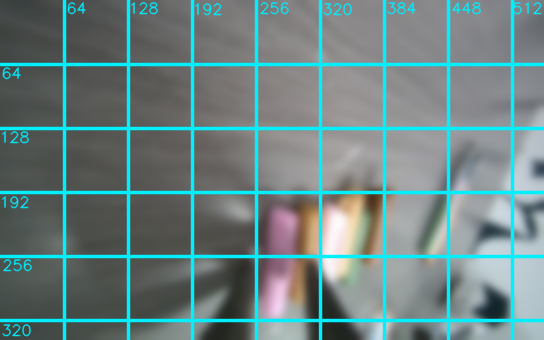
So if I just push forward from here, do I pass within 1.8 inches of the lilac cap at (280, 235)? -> Yep.
